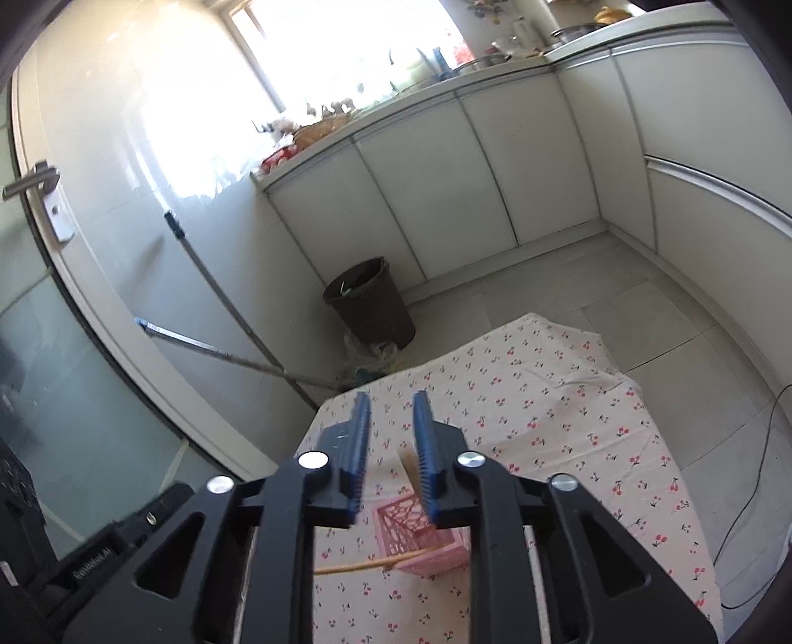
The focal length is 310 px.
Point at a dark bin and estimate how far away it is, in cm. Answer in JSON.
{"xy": [367, 298], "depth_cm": 98.0}
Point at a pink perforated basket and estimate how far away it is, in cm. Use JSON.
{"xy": [402, 526], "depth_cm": 28.2}
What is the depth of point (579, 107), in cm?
70.1
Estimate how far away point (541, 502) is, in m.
0.066
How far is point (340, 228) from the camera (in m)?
1.132
